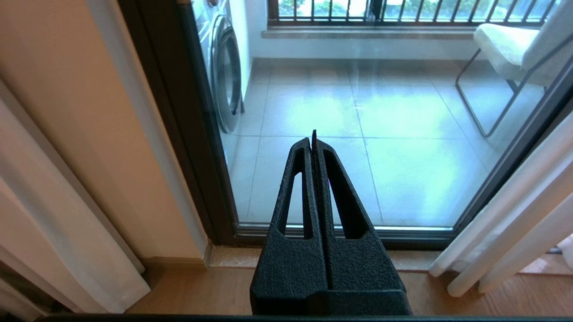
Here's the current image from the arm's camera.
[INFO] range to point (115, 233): 86 cm
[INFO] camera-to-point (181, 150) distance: 78 cm
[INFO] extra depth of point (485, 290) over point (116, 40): 48 cm
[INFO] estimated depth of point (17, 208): 55 cm
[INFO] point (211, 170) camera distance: 85 cm
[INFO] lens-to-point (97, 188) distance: 76 cm
